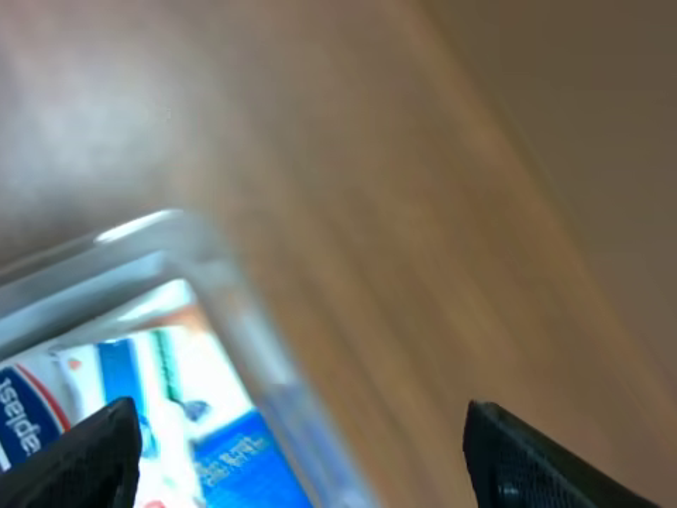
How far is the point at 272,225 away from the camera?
0.332 m

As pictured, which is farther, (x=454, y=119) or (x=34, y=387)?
(x=454, y=119)

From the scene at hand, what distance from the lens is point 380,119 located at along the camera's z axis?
0.414 m

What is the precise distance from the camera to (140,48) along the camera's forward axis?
1.101 ft

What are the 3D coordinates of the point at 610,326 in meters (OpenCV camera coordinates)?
(0.254, 0.068, 0.441)

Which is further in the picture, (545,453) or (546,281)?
(546,281)

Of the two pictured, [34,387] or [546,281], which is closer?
[34,387]

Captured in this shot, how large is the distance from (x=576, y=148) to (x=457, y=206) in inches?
4.37

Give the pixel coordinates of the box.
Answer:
[136,409]

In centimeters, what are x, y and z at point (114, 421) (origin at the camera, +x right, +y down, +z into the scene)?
(-4.0, 3.0, 8.0)

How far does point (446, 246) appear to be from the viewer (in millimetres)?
395

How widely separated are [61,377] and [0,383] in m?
0.026

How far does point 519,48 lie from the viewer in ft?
1.331

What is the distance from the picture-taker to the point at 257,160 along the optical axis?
1.135 feet

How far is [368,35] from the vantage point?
0.446 metres

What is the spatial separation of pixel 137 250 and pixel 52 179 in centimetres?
6.9

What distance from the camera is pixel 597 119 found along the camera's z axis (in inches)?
14.94

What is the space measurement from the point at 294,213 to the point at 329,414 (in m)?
0.144
